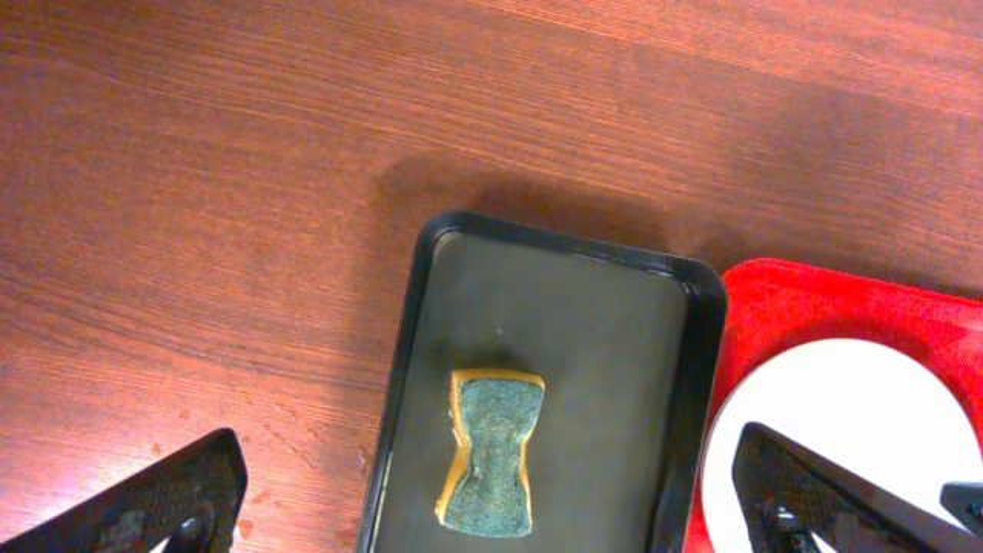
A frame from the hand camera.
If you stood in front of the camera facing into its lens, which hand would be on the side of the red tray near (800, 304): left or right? left
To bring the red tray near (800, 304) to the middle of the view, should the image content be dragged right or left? left
